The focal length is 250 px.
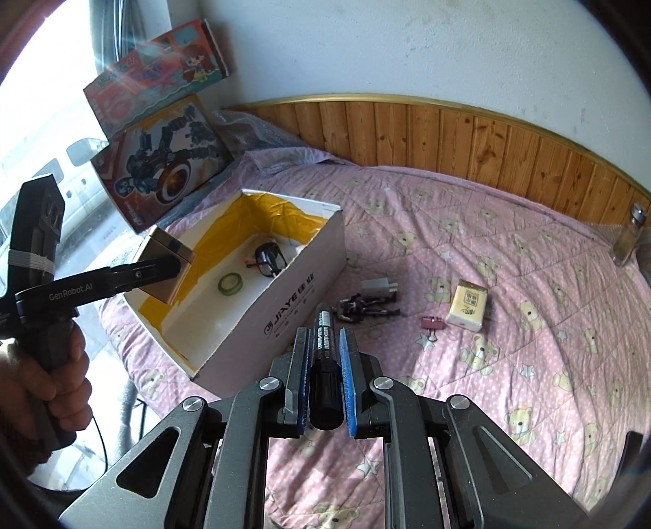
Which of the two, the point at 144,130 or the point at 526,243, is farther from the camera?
the point at 144,130

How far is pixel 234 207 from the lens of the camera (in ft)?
1.500

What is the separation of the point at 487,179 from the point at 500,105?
21.6cm

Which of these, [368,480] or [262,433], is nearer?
[262,433]

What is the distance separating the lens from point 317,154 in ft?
2.452

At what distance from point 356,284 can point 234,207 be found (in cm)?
27.2

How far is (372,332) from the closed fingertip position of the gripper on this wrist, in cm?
23.8

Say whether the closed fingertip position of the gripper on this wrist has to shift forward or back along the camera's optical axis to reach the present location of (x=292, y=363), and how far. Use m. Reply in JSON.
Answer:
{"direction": "back", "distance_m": 0.036}

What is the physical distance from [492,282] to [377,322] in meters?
0.224

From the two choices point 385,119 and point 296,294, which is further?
point 385,119

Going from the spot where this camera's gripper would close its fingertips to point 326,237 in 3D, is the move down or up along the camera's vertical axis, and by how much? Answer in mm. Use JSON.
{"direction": "up", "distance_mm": 82}

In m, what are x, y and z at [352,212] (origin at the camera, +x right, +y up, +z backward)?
(0.068, 0.130, -0.557)

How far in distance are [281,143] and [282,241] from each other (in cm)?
45.7

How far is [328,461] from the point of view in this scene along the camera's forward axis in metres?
0.232

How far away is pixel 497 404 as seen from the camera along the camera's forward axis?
235 mm

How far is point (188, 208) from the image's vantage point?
26.76 inches

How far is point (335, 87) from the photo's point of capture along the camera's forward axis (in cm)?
58.6

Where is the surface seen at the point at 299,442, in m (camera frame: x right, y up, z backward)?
(-0.027, -0.207, -0.251)

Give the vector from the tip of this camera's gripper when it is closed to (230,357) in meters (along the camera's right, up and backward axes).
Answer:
(-0.099, -0.056, -0.114)

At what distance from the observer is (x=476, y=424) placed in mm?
52

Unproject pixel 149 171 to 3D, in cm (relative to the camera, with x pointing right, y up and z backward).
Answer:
(-55.7, 32.0, -62.7)

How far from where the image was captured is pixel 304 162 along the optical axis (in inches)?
30.07

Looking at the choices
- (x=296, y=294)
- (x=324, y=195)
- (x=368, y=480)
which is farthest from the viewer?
(x=324, y=195)

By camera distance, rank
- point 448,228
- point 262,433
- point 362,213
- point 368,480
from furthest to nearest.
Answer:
point 362,213, point 448,228, point 368,480, point 262,433

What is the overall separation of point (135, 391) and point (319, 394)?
1.392ft

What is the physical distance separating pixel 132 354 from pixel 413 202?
0.694 meters

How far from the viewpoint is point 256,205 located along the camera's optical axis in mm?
467
